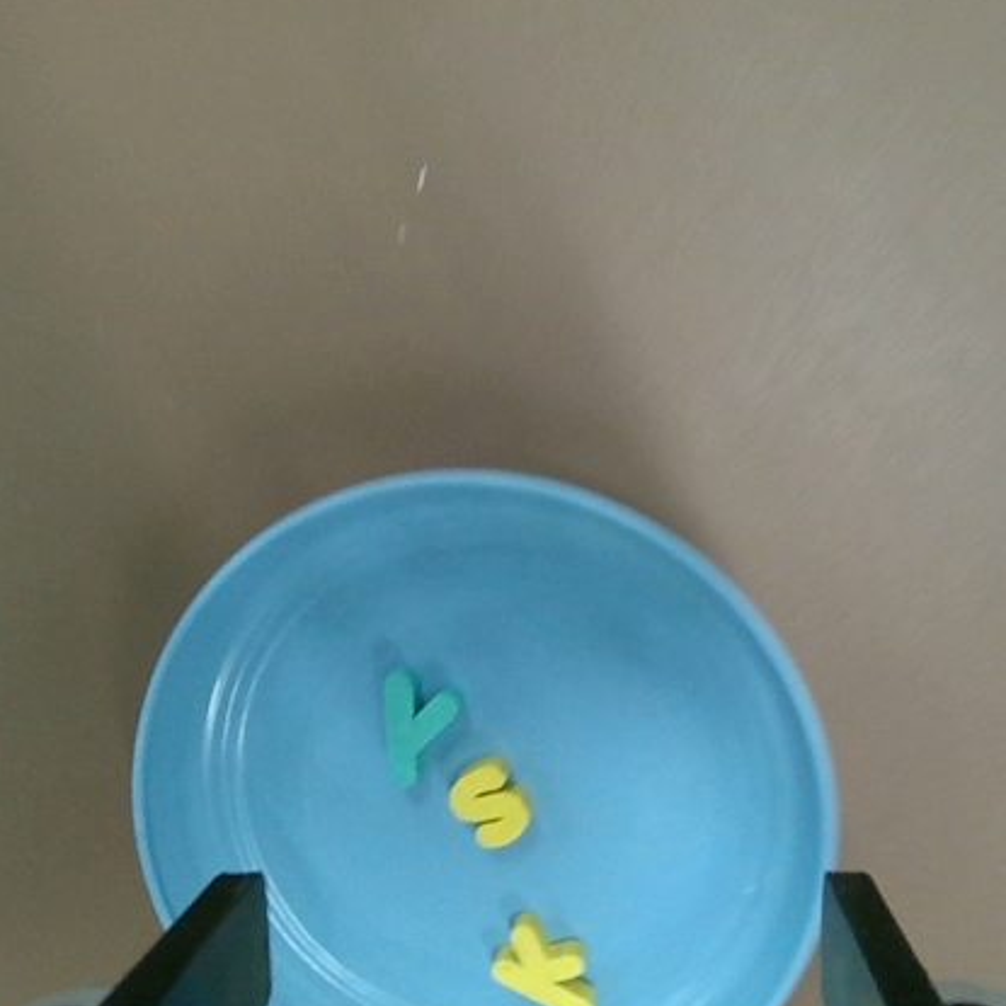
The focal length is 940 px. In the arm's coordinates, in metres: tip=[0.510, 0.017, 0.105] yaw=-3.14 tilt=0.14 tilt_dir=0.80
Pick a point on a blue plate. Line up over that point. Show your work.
Blue plate: pixel (612, 665)
Spot straight below the gripper: (610, 675)
Offset right in the picture: about 0.000 m
Offset up in the picture: about 0.003 m
Picture right, in the arm's axes = (cos(yaw), sin(yaw)) = (cos(-3.14), sin(-3.14)) = (-1.000, -0.002)
Picture up, in the arm's axes = (-sin(yaw), cos(yaw)) = (0.002, -1.000)
Move = offset right * picture right + offset up * picture up = 0.000 * (-1.000, -0.002) + 0.003 * (0.002, -1.000) = (0.000, -0.003) m
New position = tip + move = (0.510, 0.017) + (0.000, -0.003) = (0.510, 0.014) m
Length of the move = sqrt(0.000^2 + (-0.003)^2) = 0.003 m
Lined up before moving (within 0.02 m)? 0.003 < 0.02, so yes
